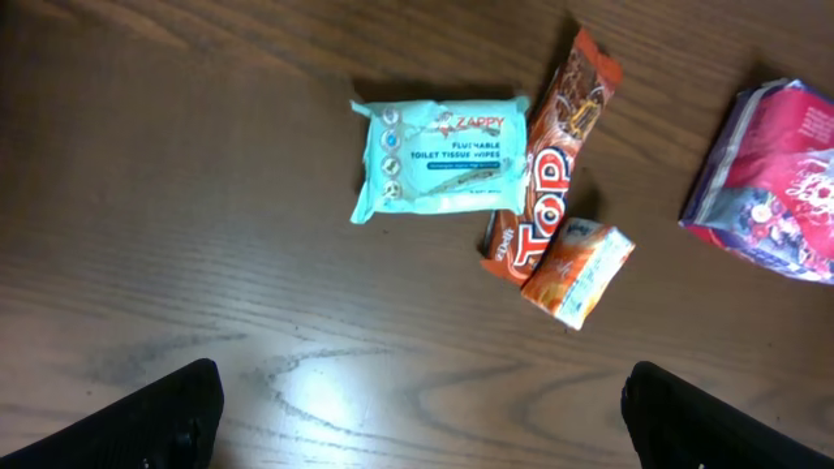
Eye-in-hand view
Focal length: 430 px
the small orange packet at pixel (583, 259) lateral offset from jaws (cm; count right as positive) = +11.0
the teal wipes pack lateral offset from jaws (cm; positive means right) = +1.6
gripper advance to level with the small orange packet at pixel (583, 259) (cm) = 17.9
the teal wipes pack forward offset from fingertips along the gripper's axis (cm) = 20.0
